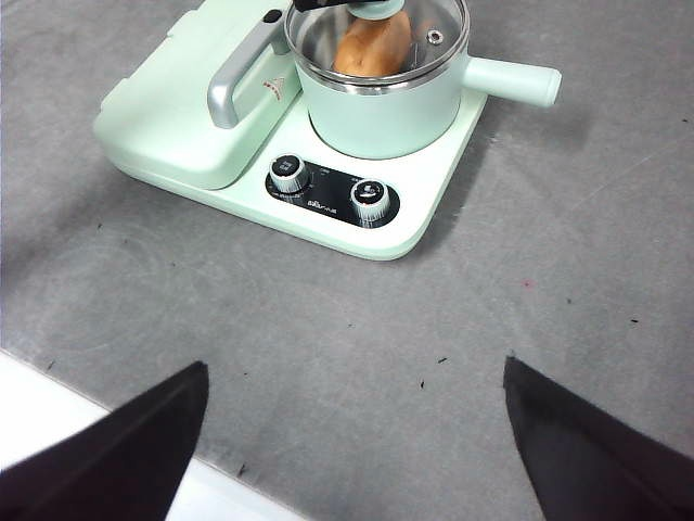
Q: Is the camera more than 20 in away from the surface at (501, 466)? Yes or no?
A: no
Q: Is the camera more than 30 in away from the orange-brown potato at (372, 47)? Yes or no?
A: no
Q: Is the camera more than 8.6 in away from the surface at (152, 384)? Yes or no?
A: yes
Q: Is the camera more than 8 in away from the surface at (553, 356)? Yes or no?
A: yes
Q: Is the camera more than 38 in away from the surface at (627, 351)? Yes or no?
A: no
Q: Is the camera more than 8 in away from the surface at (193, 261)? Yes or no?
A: yes
